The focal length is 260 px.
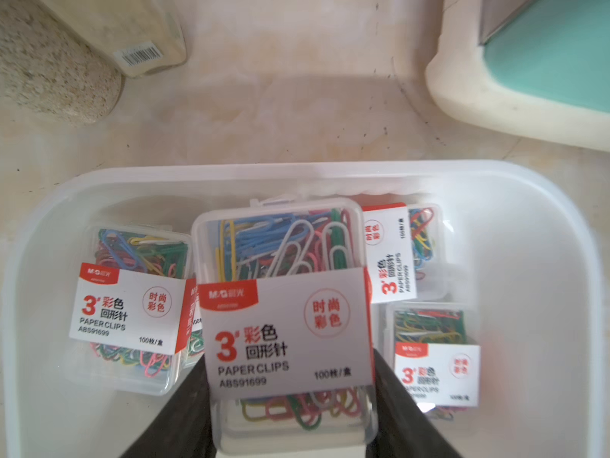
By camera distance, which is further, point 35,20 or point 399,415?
point 35,20

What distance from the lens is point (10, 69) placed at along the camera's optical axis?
3.80 inches

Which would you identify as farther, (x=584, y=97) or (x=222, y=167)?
(x=584, y=97)

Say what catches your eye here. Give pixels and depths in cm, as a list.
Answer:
- storage box (55, 209): 9.4 cm

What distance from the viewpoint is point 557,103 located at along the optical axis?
0.14m

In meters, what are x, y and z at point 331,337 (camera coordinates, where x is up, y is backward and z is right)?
(-0.028, -0.073, 0.007)

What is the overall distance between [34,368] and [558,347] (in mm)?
231

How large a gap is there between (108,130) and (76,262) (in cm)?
8.7

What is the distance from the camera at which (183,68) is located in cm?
15.3

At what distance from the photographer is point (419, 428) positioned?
6.4cm

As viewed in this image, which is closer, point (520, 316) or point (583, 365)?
point (583, 365)

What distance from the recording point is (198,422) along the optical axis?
0.07m

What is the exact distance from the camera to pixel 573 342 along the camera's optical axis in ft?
0.40

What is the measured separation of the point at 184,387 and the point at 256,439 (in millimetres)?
25

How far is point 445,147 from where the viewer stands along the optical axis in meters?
0.17

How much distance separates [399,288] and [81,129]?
0.696ft

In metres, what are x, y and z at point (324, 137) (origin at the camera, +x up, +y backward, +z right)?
(0.055, -0.162, 0.012)

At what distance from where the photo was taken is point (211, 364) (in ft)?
0.24
